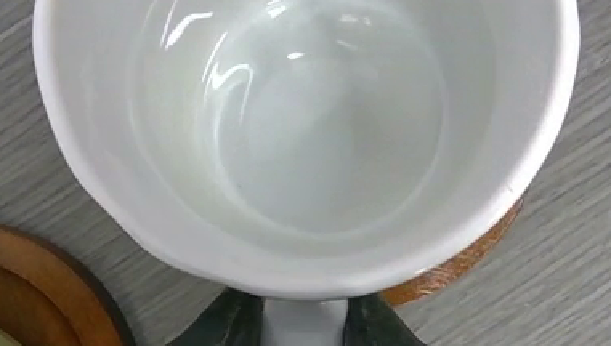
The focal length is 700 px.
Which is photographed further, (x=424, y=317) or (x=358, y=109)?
(x=424, y=317)

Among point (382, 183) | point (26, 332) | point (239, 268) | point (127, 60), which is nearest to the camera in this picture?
point (239, 268)

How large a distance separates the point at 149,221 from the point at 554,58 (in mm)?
73

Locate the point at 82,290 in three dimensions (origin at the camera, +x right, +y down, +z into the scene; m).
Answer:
(-0.063, 0.034, 0.196)

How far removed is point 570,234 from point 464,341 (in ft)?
0.142

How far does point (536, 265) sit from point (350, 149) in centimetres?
7.5

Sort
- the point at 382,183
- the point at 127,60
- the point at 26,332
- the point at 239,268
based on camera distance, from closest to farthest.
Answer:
1. the point at 239,268
2. the point at 127,60
3. the point at 382,183
4. the point at 26,332

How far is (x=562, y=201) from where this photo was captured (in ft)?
0.651

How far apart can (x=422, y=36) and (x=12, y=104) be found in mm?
130

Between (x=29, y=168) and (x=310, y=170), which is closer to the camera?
(x=310, y=170)

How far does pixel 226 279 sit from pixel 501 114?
0.059 meters

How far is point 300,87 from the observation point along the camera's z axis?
0.533 feet

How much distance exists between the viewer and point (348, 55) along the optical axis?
0.527 feet

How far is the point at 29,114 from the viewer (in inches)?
8.33

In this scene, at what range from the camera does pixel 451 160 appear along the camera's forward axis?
0.476ft

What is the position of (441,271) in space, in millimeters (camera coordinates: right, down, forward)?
(39, 28, 197)

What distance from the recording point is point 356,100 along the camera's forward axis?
16.1 centimetres

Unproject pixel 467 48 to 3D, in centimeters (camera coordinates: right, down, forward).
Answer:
(3.3, -2.5, 14.3)

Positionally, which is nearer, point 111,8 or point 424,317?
point 111,8

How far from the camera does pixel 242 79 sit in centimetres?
16.1

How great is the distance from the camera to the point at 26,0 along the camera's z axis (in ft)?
0.706

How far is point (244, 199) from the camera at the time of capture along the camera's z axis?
15.7 centimetres

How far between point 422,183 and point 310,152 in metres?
0.027
